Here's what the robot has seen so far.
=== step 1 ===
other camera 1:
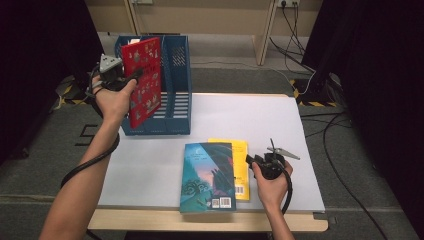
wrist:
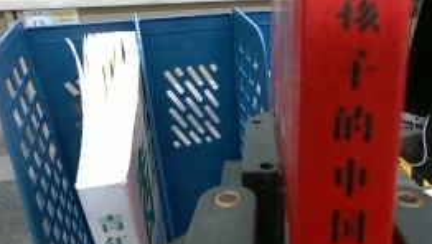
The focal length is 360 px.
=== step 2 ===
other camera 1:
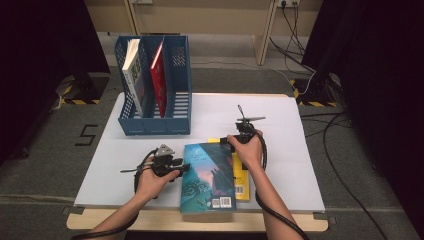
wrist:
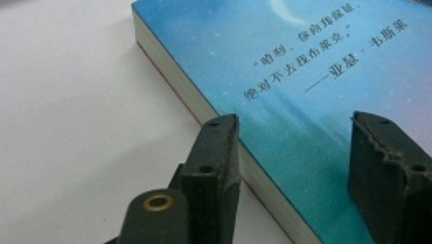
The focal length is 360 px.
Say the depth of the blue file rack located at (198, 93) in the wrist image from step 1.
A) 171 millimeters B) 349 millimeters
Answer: B) 349 millimeters
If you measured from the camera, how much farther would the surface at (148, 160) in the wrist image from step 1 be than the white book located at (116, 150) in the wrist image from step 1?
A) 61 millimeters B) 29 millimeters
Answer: A) 61 millimeters
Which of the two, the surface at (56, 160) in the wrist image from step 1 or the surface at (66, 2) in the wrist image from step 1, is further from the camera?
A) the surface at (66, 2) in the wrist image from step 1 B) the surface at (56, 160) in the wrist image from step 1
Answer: A) the surface at (66, 2) in the wrist image from step 1
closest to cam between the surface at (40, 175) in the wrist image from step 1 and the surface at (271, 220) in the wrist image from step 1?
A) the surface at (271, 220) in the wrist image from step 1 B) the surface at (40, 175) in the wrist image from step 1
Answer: A) the surface at (271, 220) in the wrist image from step 1
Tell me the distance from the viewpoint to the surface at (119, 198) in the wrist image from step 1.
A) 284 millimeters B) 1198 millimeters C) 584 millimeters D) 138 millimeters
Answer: D) 138 millimeters
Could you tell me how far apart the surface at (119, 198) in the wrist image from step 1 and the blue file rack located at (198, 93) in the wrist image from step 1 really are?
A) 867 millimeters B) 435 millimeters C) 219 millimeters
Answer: C) 219 millimeters
